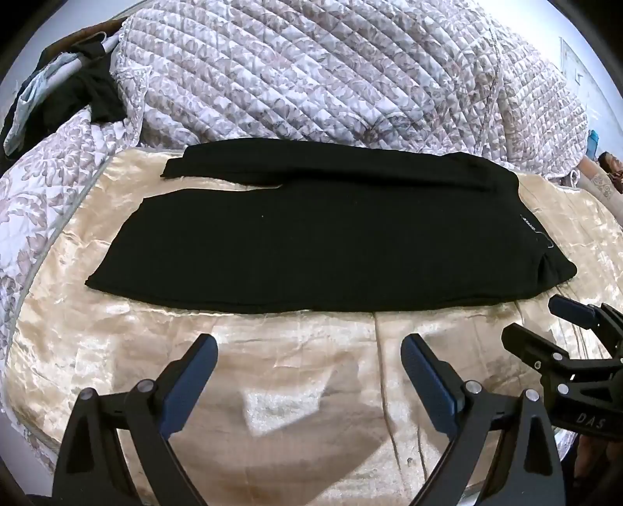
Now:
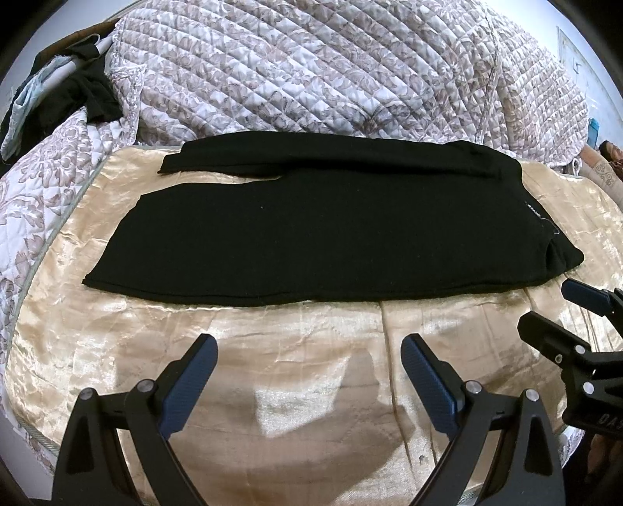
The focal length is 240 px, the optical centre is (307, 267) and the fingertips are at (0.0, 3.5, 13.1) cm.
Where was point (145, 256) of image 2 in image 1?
[148, 261]
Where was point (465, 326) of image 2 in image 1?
[455, 337]
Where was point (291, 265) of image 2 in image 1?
[290, 275]
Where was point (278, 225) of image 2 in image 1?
[278, 235]
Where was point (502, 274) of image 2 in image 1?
[493, 288]
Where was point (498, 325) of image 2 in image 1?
[487, 337]
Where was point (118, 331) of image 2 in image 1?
[121, 333]
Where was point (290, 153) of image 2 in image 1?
[292, 162]
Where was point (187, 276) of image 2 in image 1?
[189, 281]
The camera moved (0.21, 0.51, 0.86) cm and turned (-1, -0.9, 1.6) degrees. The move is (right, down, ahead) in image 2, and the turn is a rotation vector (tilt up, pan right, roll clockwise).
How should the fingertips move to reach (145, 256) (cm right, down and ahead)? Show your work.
Match in image 1: (148, 261)
Lens distortion: too large to triangulate
Depth by eye ≈ 19.3 cm
Right of the camera ≈ -15.6 cm
Down from the camera ≈ -1.0 cm
From the fingertips = (right, down, depth) - fingertips = (-15.6, -1.0, 19.3) - (0.0, 3.5, 13.1) = (-15.6, -4.5, 6.2) cm
Would the fingertips close on that exact spot? no
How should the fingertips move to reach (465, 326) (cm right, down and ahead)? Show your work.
Match in image 1: (455, 337)
Lens distortion: too large to triangulate
Depth by eye ≈ 14.1 cm
Right of the camera ≈ 11.3 cm
Down from the camera ≈ 4.2 cm
From the fingertips = (right, down, depth) - fingertips = (11.3, 4.2, 14.1) - (0.0, 3.5, 13.1) = (11.3, 0.7, 1.0) cm
Would the fingertips close on that exact spot? no
